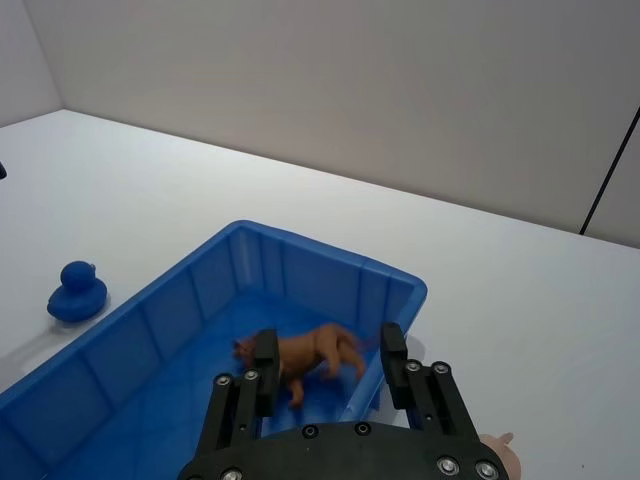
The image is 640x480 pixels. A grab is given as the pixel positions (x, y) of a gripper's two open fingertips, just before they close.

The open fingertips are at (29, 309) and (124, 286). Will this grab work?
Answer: Yes

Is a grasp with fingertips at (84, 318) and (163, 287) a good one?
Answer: No

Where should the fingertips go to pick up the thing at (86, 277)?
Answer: [[35, 304], [120, 290]]

